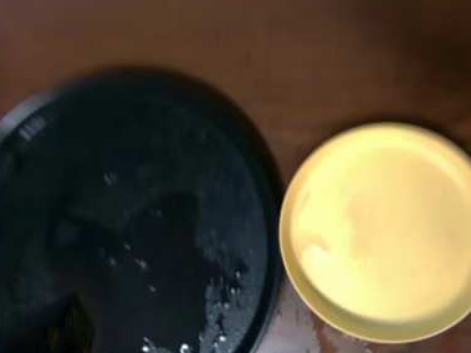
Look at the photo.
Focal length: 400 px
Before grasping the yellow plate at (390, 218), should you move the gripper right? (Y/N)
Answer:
Y
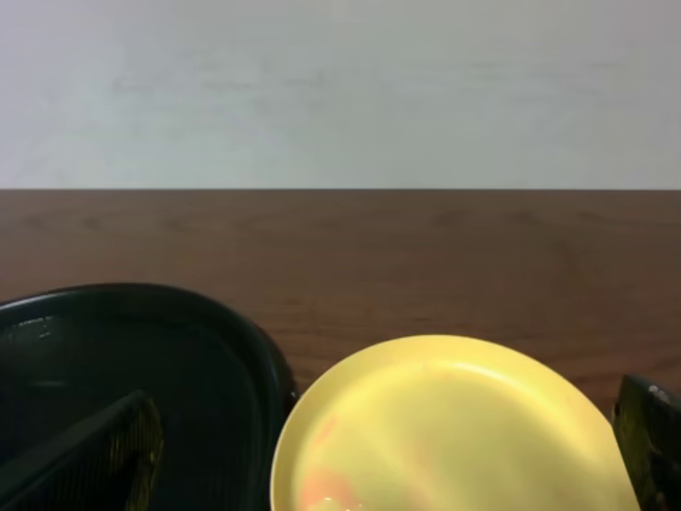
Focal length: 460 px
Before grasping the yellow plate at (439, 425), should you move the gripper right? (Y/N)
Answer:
Y
